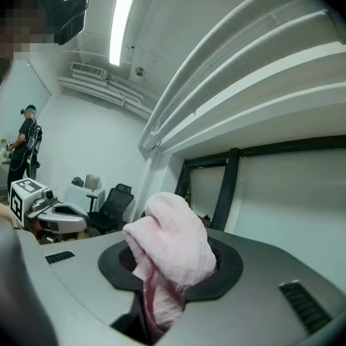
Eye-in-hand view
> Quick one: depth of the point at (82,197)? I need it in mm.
Around 1439mm.
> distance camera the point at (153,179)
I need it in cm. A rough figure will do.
The depth is 210cm.
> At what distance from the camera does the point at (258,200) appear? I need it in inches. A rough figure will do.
Roughly 26in from the viewpoint.
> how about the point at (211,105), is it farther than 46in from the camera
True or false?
False.
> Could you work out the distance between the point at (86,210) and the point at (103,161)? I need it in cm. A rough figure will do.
Best guess: 113cm.
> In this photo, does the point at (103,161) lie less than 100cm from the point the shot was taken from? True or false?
False.
